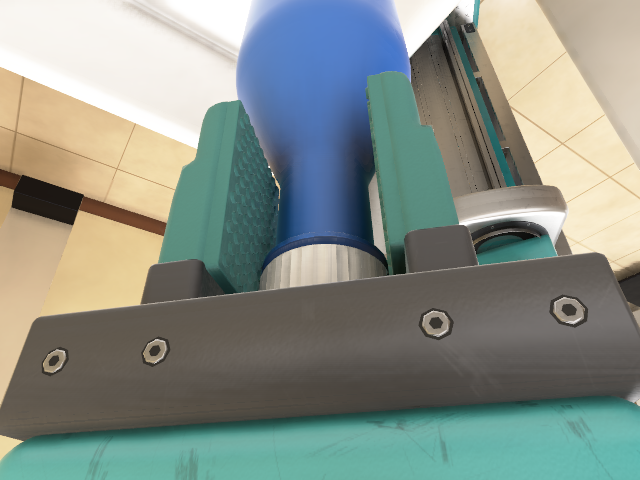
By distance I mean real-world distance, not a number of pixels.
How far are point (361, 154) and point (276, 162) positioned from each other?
0.026m

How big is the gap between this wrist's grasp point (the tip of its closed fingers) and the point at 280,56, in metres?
0.031

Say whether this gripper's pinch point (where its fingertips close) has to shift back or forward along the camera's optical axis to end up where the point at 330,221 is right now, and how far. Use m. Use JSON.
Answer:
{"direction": "back", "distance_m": 0.023}

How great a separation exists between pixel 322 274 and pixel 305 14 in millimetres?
91

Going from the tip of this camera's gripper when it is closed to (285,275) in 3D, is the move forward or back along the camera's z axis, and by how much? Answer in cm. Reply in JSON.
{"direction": "back", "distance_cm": 3.3}

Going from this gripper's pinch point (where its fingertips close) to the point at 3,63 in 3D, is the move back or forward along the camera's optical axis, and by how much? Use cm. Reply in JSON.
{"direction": "forward", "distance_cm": 25.1}

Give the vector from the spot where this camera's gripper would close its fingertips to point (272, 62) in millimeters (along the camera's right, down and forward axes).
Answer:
(-14, -27, 9)

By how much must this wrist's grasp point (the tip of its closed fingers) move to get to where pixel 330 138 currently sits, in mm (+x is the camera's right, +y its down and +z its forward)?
(4, 0, -5)

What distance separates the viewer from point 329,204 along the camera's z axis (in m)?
0.108

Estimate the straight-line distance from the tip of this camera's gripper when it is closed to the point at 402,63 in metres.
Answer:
0.047

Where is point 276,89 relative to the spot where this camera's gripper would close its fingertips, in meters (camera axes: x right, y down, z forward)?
(-0.012, -0.017, 0.006)

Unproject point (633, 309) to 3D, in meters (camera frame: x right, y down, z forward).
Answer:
(2.267, 0.503, 3.174)

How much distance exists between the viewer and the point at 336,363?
62 millimetres

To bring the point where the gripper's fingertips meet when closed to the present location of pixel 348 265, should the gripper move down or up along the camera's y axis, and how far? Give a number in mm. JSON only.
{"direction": "down", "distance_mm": 34}

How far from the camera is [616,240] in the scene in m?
2.443

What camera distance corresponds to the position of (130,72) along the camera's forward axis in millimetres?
443

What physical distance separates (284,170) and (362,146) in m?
0.024

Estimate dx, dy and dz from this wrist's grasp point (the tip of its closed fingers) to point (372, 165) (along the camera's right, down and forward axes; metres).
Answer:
(0.017, 0.006, 0.004)

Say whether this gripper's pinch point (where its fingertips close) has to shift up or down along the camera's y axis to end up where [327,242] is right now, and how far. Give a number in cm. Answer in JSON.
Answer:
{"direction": "down", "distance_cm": 2.9}

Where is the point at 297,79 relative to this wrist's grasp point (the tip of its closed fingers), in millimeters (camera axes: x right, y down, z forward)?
(-6, -19, 3)
